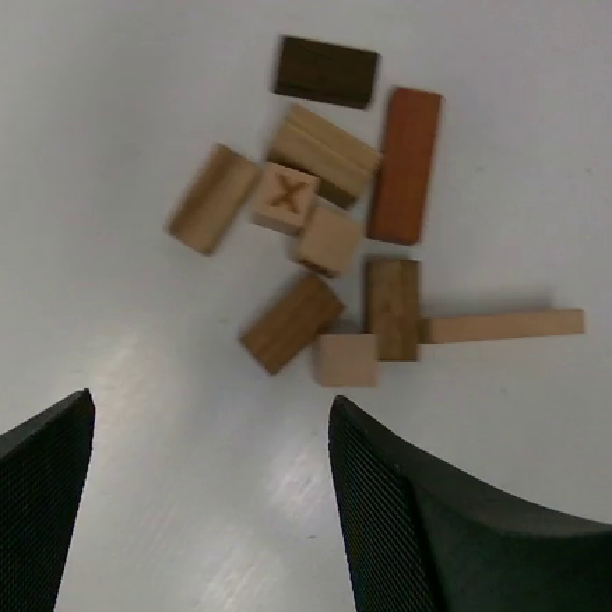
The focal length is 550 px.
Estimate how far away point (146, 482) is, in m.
0.341
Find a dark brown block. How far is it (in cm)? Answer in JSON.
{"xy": [326, 70], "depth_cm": 33.3}
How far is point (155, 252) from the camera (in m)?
0.344
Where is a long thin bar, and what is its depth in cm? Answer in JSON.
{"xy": [503, 326], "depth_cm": 33.3}
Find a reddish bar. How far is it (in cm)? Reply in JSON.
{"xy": [405, 146], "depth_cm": 33.4}
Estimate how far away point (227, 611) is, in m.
0.339
